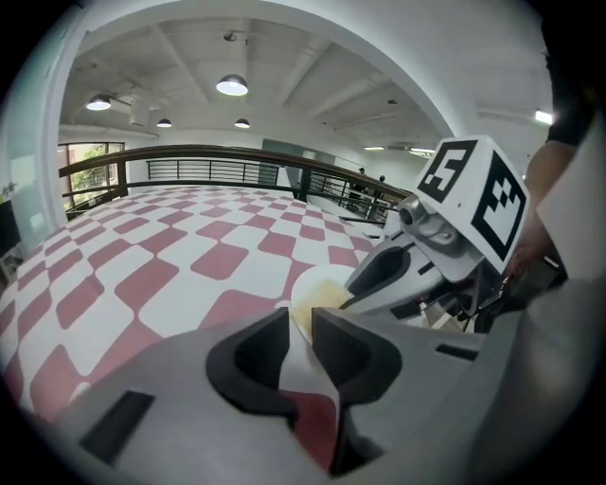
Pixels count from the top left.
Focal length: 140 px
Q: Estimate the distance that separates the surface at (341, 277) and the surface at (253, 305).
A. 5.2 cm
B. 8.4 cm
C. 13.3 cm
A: C
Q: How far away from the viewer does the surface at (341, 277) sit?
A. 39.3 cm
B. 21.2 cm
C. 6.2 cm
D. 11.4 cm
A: B
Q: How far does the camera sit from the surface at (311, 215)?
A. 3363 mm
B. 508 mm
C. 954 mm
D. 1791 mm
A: B
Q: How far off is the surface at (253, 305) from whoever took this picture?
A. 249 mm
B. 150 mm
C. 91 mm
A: B
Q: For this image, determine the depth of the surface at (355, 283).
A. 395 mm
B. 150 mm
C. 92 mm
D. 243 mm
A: B
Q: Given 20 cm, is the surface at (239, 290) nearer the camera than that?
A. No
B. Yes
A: B
